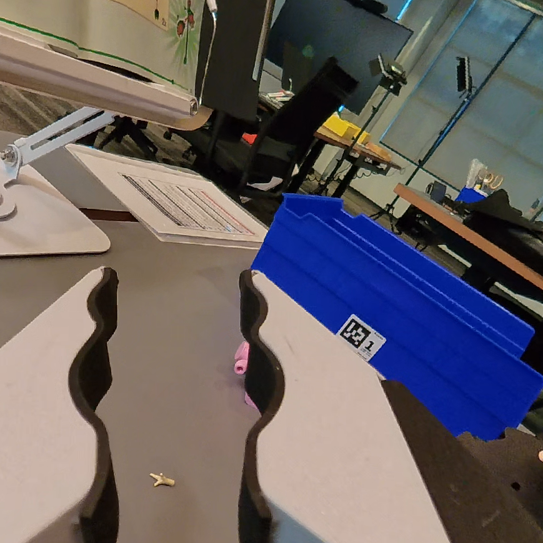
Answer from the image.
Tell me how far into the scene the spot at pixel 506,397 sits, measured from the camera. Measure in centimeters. From the lens, the spot at pixel 506,397 is about 45.9 cm away.
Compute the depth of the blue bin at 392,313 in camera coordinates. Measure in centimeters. Relative to the camera, the blue bin at 392,313 sits at a depth of 49.0 cm.
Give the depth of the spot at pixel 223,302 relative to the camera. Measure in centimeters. The depth of the spot at pixel 223,302 is 48.1 cm.
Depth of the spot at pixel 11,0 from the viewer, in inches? Relative to the camera, the spot at pixel 11,0 sits at a depth of 9.6 in.
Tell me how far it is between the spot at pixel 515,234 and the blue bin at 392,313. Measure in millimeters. The spot at pixel 515,234 and the blue bin at 392,313 are 1324 mm apart.
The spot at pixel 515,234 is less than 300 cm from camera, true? Yes
